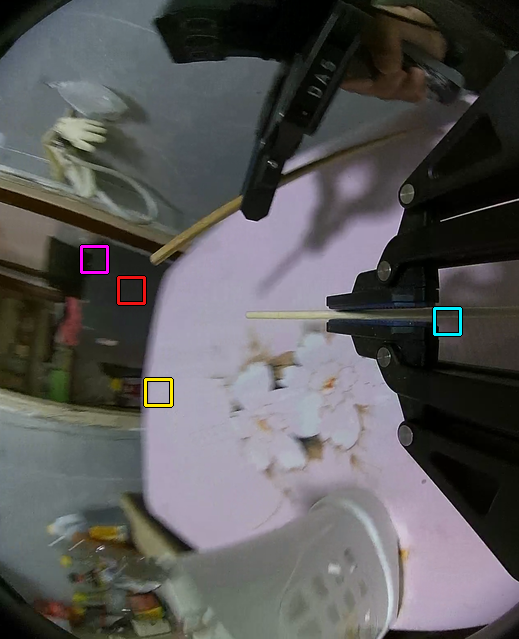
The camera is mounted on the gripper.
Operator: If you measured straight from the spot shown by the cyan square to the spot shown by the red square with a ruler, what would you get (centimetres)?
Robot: I get 128.9 cm.
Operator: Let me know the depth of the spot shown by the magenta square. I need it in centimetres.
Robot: 103.9 cm.
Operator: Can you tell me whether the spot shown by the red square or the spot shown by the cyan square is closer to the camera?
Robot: Looks like the spot shown by the cyan square.
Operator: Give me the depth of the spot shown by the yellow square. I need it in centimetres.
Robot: Depth: 36.7 cm.
